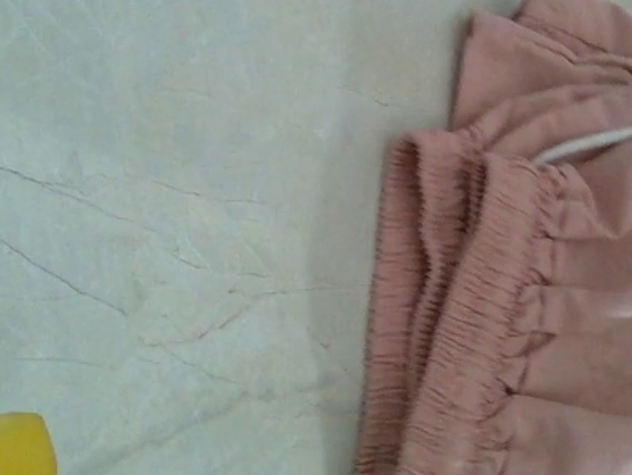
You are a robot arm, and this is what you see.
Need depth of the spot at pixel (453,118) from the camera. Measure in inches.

11.7

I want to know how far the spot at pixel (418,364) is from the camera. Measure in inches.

10.0

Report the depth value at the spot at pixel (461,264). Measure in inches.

9.6

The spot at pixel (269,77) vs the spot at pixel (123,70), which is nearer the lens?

spot at pixel (123,70)

